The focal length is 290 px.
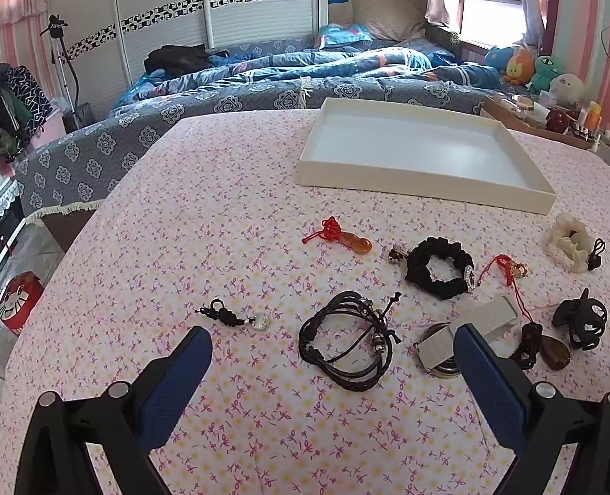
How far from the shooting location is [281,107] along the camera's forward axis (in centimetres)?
76.6

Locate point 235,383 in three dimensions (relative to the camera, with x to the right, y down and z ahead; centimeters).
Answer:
(-5.0, 9.5, 18.8)

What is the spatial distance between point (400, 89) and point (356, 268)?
0.72 meters

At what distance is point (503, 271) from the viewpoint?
237 mm

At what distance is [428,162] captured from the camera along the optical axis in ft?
1.22

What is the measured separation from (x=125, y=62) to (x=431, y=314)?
10.809ft

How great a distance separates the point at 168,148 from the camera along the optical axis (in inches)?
17.90

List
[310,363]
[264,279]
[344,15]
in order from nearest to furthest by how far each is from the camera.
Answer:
[310,363]
[264,279]
[344,15]

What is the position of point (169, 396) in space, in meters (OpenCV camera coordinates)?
(-0.043, 0.046, 0.076)

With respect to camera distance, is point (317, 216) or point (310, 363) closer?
point (310, 363)

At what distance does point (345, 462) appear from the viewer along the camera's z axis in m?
0.14

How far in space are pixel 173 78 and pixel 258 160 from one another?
6.202 ft

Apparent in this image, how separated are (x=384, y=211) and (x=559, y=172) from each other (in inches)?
15.12

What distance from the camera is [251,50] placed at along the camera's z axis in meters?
2.01

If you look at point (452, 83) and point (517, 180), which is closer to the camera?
point (517, 180)

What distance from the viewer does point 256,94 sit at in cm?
74.6

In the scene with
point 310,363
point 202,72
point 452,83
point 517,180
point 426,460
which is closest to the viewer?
point 426,460

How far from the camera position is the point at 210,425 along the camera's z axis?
0.544ft

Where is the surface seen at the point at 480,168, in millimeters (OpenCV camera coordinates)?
(251, -116, 362)

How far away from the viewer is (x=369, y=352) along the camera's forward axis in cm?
19.9

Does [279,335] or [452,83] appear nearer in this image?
[279,335]

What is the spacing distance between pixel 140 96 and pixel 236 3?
129.3 cm

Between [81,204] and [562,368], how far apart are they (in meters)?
1.37
